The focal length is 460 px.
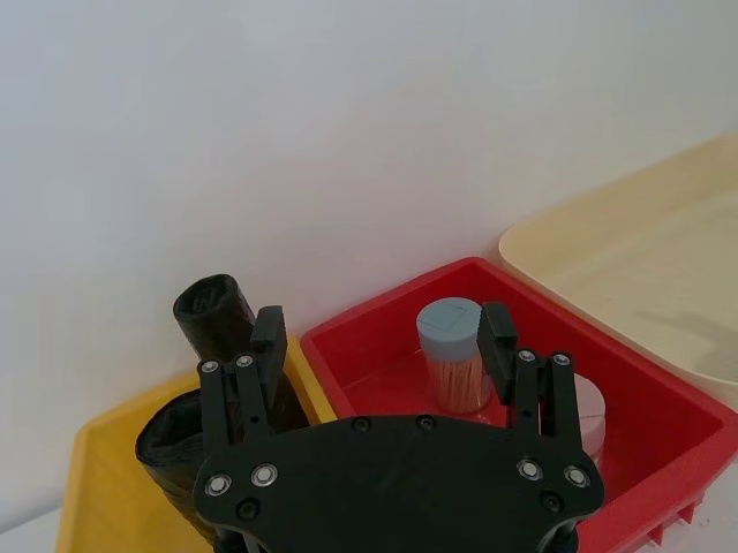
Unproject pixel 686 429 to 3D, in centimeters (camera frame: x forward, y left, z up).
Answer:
(25.8, -18.3, -8.8)

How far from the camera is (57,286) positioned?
322 millimetres

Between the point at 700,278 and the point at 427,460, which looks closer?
the point at 427,460

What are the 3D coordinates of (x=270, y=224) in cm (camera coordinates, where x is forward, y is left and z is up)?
(36.1, 7.7, 4.2)

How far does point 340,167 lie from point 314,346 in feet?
0.488

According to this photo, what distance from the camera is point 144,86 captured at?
284mm

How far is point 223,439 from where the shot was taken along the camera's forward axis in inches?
5.02

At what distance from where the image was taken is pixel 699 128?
510 mm

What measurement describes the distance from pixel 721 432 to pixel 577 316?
0.378 feet

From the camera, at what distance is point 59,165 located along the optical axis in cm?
28.5

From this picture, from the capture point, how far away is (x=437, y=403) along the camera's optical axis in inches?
15.14

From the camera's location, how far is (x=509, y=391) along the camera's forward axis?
0.147m

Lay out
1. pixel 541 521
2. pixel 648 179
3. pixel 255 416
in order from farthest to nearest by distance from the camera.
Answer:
pixel 648 179
pixel 255 416
pixel 541 521

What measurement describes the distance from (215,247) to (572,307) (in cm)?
27.5

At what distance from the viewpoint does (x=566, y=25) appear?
393mm

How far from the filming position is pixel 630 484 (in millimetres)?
286

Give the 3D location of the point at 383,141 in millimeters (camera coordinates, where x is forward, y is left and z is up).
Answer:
(369, -13, 111)

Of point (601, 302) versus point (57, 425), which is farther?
point (601, 302)

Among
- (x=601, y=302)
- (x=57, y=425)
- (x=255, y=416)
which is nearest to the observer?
(x=255, y=416)

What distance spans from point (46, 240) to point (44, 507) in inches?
9.88

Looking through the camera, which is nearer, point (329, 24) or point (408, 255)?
point (329, 24)

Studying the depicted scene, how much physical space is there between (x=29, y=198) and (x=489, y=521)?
328 millimetres

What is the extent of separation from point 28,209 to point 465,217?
345 mm
